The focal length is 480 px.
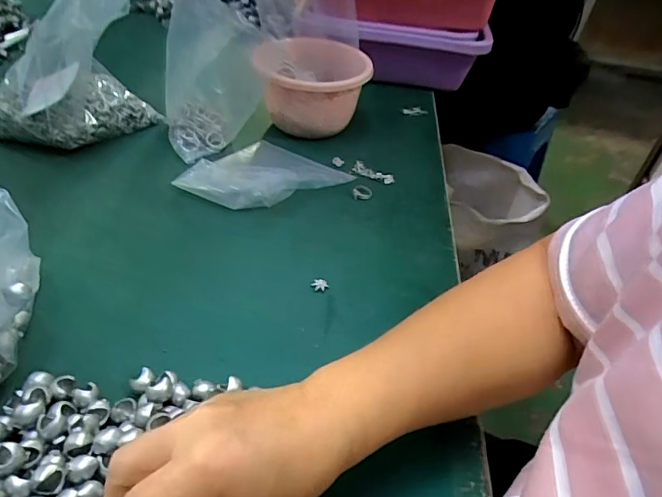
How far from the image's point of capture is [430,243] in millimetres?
497

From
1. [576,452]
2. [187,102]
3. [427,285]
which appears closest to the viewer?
[576,452]

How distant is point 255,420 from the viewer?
9.39 inches

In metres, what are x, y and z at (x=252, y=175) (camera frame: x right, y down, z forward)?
(-0.081, -0.075, 0.487)

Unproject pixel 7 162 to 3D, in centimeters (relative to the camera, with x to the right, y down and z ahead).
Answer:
(-36.7, -9.8, 54.0)

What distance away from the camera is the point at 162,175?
53.0 centimetres

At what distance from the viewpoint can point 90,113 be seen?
54.4 centimetres

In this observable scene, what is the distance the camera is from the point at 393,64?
71.4cm

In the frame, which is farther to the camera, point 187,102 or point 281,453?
point 187,102

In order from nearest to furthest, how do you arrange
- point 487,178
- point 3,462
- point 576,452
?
point 576,452
point 3,462
point 487,178

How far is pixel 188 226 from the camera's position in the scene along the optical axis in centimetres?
48.0

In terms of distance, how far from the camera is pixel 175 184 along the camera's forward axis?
0.52 metres

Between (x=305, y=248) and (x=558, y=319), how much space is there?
244 millimetres

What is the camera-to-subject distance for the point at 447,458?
1.055 feet

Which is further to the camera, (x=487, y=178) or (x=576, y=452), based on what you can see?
(x=487, y=178)

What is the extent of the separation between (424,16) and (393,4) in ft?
0.16

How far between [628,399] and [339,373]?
14.2 cm

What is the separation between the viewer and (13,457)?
0.872 feet

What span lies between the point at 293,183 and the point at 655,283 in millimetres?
352

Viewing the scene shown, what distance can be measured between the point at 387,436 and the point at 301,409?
51mm

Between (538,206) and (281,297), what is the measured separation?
63.1cm

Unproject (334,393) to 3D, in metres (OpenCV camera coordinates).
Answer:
(0.002, 0.079, 0.260)

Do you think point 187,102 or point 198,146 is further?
point 187,102
